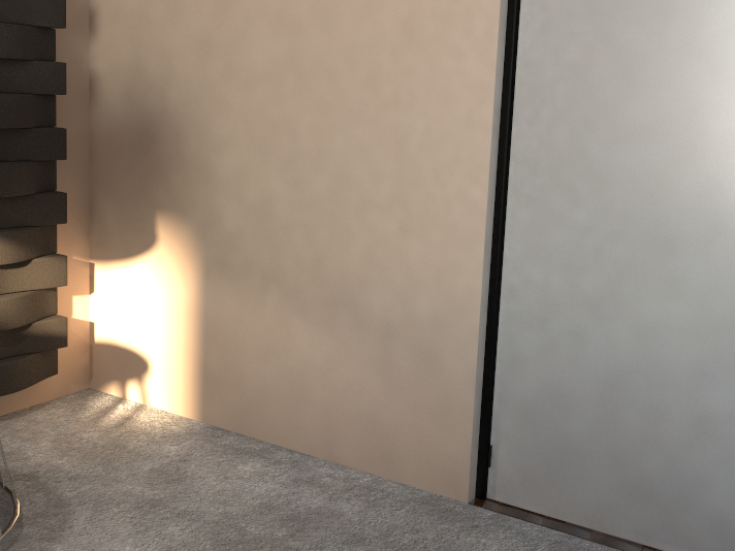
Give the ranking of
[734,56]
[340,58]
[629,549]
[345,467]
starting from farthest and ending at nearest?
[345,467], [340,58], [629,549], [734,56]

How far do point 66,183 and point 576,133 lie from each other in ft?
5.61

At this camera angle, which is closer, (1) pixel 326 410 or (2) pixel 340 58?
(2) pixel 340 58

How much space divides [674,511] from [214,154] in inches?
64.5

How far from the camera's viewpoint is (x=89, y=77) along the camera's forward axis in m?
3.03

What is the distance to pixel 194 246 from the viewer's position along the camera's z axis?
2876 millimetres

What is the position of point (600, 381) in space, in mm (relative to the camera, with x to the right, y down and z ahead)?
(578, 264, 2227)

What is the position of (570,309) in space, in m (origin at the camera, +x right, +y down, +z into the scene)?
(0.51, 0.08, 2.24)

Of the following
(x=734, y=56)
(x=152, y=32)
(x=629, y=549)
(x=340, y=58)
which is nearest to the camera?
(x=734, y=56)

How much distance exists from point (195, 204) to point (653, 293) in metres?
1.43

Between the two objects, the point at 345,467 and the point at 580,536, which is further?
the point at 345,467

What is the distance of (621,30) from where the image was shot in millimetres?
2062

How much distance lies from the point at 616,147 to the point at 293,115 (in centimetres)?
94

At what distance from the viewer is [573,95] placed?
84.9 inches

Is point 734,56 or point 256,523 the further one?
point 256,523

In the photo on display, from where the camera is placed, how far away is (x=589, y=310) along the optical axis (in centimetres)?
222

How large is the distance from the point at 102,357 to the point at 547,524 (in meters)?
1.64

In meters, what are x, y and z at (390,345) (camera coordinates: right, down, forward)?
(0.07, 0.19, 2.51)

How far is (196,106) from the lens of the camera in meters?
2.79

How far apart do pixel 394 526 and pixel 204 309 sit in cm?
97

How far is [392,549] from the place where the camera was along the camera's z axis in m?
2.20

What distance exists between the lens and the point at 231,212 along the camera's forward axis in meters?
2.77

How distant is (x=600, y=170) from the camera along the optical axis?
2145 millimetres
